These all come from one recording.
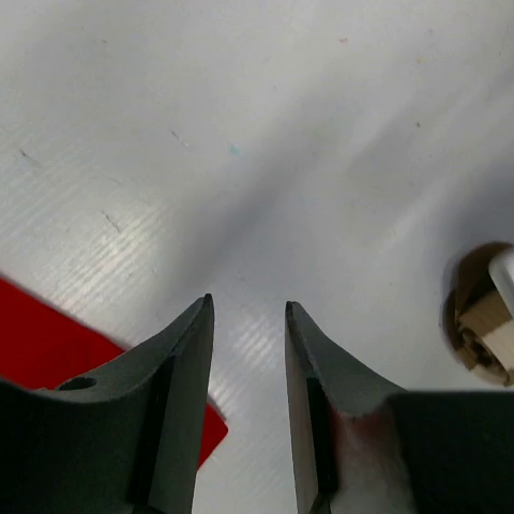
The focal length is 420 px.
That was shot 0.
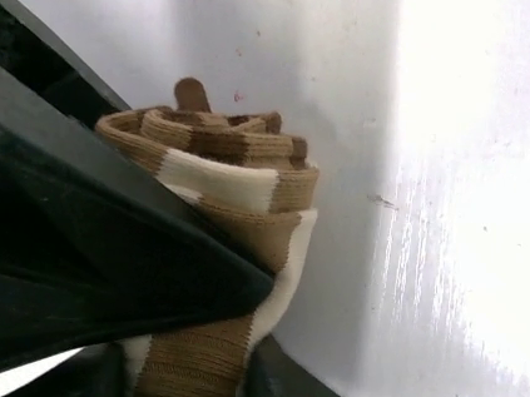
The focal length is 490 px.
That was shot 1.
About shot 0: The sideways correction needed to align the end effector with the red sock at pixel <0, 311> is 5.8 inches to the left.
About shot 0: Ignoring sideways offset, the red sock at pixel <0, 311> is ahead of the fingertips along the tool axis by 1.8 inches.
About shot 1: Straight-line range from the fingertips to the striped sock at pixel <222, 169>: 2.5 inches.
